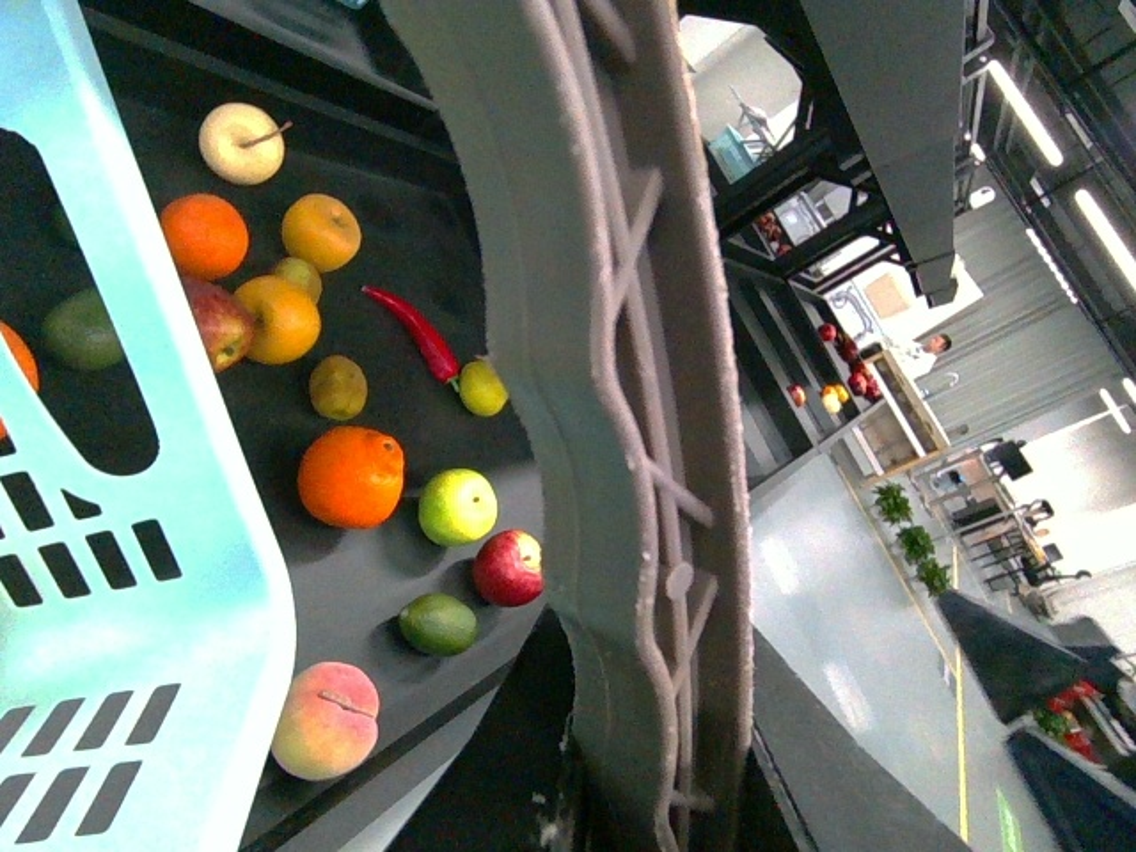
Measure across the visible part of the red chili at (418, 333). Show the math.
Physical size ≈ 13.6 cm
Endpoints: (382, 290), (455, 377)
Size in the image = sqrt((455 - 382)^2 + (377 - 290)^2) = 114 px
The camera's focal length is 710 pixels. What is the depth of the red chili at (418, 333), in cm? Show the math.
Depth = focal length * physical size / size in the image = 710 * 13.6 / 114 = 84.7 cm
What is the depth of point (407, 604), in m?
0.661
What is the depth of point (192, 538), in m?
0.229
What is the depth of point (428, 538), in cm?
73.3
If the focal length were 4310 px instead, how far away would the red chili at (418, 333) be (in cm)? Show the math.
Depth = focal length * physical size / size in the image = 4310 * 13.6 / 114 = 514.2 cm
